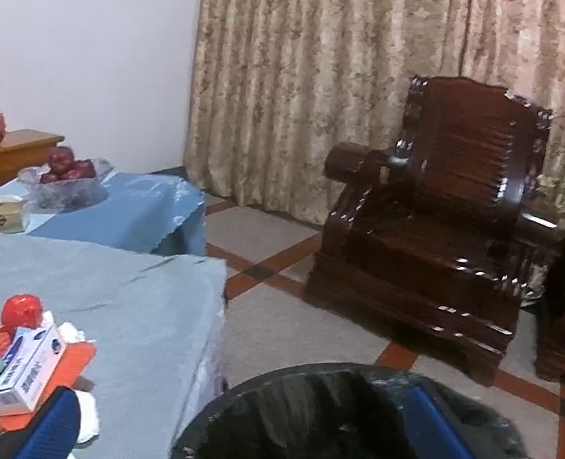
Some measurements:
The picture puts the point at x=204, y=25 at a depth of 2.53 m.
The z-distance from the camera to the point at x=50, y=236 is 0.75 m.
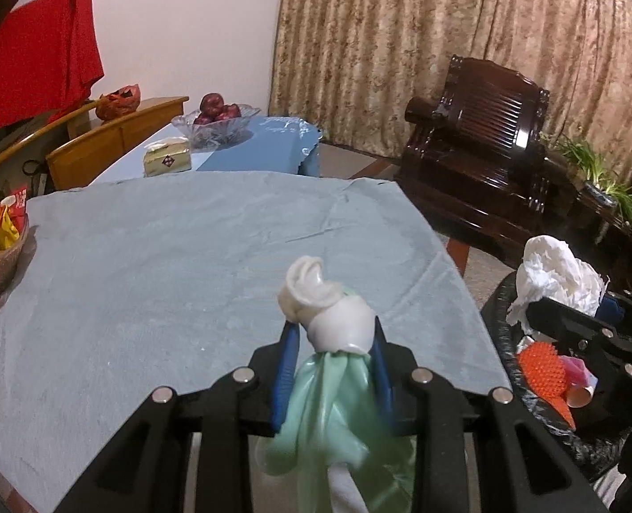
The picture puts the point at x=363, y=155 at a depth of 2.09 m.
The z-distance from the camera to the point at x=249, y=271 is 0.34 m.
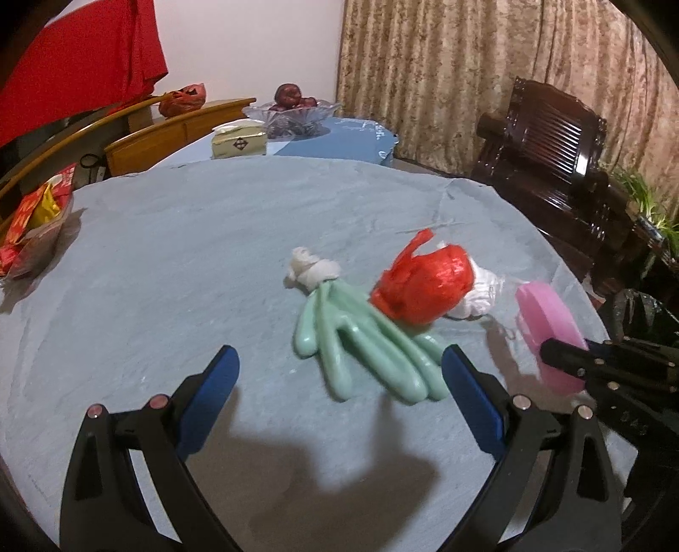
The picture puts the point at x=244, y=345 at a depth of 0.18 m.
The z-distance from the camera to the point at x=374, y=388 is 0.16 m.
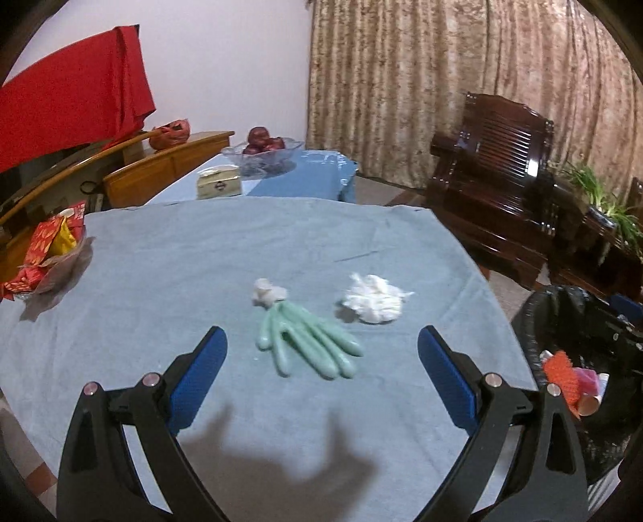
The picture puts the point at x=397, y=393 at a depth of 0.21 m.
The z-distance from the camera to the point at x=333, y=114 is 2.12 m.
